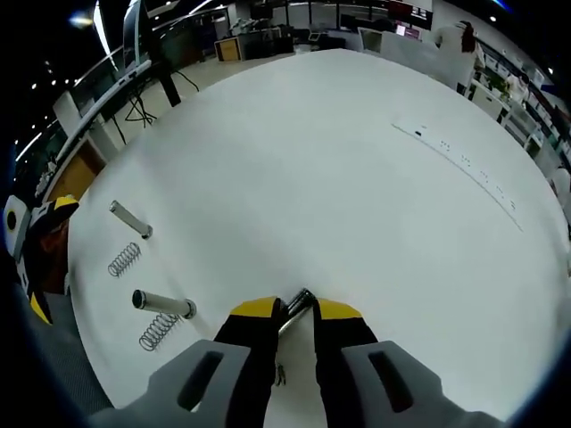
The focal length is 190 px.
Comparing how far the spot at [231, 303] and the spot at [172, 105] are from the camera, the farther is the spot at [172, 105].
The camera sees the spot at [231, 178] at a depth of 19 centimetres.
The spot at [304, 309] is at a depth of 12 centimetres.
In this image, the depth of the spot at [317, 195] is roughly 17 centimetres.
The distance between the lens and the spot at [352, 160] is 19 centimetres.
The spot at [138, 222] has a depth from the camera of 14 centimetres.
